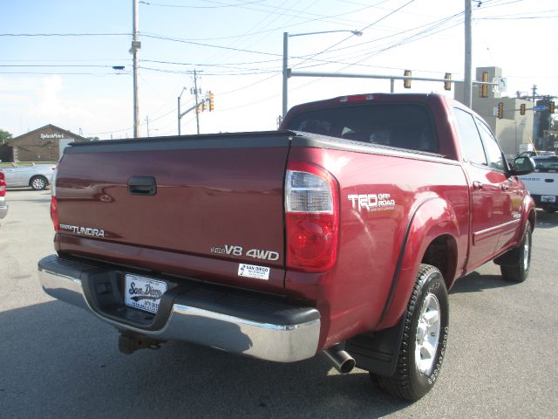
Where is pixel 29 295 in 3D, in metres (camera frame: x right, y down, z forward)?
(-2.76, 0.95, 5.09)

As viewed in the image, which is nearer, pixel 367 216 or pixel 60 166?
pixel 367 216

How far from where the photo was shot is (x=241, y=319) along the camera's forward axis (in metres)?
2.16

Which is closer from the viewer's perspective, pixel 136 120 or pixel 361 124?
pixel 361 124

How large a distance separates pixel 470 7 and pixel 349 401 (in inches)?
764

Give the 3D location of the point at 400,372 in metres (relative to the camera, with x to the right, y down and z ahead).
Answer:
(0.73, 0.97, 2.75)

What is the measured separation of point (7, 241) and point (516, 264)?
8345 millimetres

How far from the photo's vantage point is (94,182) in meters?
2.95

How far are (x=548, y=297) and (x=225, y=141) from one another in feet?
15.3

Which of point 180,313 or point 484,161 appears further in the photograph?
point 484,161

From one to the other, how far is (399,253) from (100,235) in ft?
6.14

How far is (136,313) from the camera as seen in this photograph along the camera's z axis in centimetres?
274

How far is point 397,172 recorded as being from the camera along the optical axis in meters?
2.65

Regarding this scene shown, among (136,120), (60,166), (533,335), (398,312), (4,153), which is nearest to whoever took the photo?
(398,312)

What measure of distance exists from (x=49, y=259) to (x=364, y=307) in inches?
85.1

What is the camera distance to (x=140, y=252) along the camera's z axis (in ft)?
9.03

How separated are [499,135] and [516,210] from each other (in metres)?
71.3

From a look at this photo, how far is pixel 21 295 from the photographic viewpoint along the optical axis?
5.09m

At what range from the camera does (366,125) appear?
4.12m

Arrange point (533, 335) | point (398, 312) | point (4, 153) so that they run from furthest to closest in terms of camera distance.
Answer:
point (4, 153) → point (533, 335) → point (398, 312)

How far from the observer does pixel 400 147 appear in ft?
12.8

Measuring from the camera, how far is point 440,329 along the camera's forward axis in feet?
10.6

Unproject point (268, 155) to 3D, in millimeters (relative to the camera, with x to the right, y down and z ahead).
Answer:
(-49, -261, 2236)
